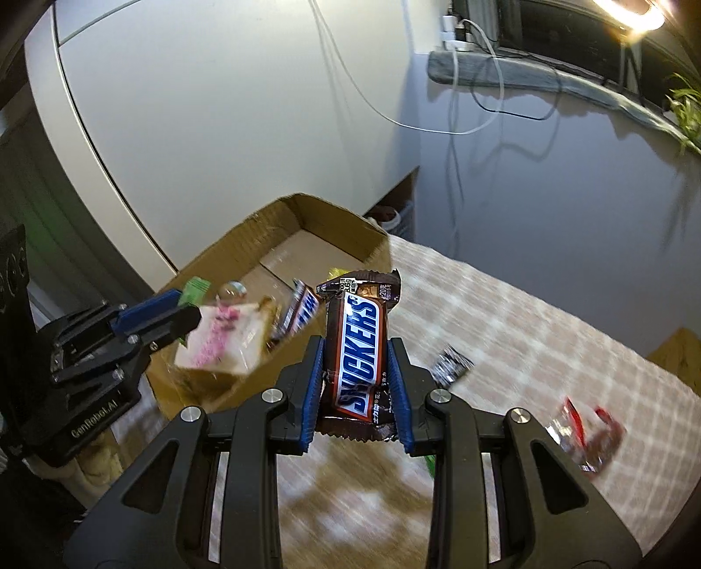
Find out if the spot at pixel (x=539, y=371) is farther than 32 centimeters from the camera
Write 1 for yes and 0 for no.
0
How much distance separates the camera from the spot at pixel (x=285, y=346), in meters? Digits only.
0.188
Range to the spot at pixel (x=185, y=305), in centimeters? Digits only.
14.4
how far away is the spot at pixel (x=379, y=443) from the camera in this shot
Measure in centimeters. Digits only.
18.4
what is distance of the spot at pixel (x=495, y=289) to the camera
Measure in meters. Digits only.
0.255
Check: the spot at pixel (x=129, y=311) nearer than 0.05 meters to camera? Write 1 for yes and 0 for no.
0
